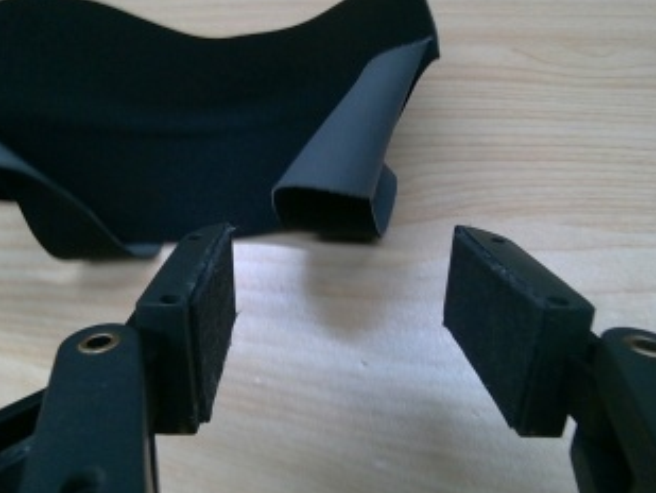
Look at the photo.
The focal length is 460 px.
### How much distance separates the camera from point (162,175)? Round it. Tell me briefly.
Seen from the camera, point (162,175) lies at a depth of 19 cm.

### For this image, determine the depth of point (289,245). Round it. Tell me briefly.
The camera sees point (289,245) at a depth of 17 cm.

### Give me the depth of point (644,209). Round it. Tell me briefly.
Point (644,209) is at a depth of 16 cm.

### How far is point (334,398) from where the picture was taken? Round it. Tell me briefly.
Point (334,398) lies at roughly 14 cm from the camera.

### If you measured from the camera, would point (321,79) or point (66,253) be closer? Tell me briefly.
Looking at point (321,79) and point (66,253), what sits nearer the lens is point (66,253).

